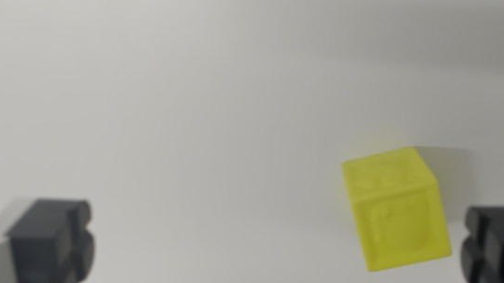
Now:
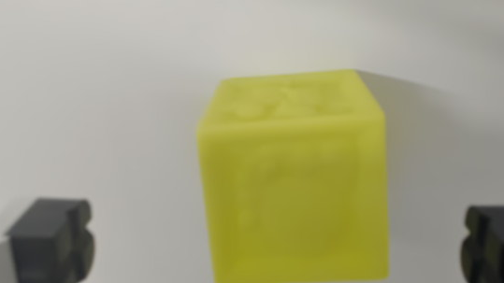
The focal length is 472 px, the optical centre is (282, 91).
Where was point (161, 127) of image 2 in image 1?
[313, 193]
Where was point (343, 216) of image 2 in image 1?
[424, 229]
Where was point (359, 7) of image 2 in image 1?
[409, 115]
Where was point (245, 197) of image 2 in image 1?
[376, 227]
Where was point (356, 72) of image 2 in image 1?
[415, 148]
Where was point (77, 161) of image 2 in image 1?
[270, 218]
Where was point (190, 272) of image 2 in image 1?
[338, 269]
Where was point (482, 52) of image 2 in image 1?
[480, 126]
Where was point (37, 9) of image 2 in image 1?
[244, 145]
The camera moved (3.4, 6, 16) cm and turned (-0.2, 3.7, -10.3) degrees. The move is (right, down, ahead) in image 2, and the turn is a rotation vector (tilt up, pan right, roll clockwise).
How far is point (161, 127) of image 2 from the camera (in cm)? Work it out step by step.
Same point in image 1: (313, 193)
Lens distortion: small
Corrected for the turn = (313, 193) rotated by (0.2, -3.7, 10.3) degrees = (264, 192)
Shift in x = 264 − 161 = 103 px
Pixels from centre = 264 − 282 = -18 px
Depth = (focal length × move right − pixels from centre × move ahead) ÷ shift = (472 × 3.4 − (-18) × 16) ÷ 103 = (1604.8 − (-288)) ÷ 103 = 1892.8 ÷ 103 = 18.4 cm
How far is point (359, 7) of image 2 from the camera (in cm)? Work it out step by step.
Same point in image 1: (409, 115)
Lens distortion: small
Corrected for the turn = (409, 115) rotated by (0.2, -3.7, 10.3) degrees = (371, 132)
Shift in y = 132 − 7 = 125 px
Pixels from centre = 132 − 91 = 41 px
Depth = (focal length × move down − pixels from centre × move ahead) ÷ shift = (472 × 6 − 41 × 16) ÷ 125 = (2832 − 656) ÷ 125 = 2176 ÷ 125 = 17.4 cm
